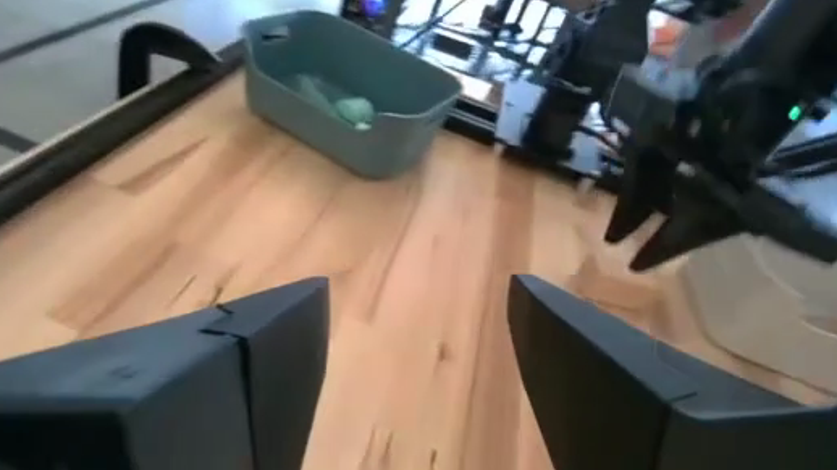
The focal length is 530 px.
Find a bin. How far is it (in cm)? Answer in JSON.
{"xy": [332, 117], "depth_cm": 47.3}
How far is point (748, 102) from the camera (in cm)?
30.2
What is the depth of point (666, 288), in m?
0.489
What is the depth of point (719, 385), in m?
0.061
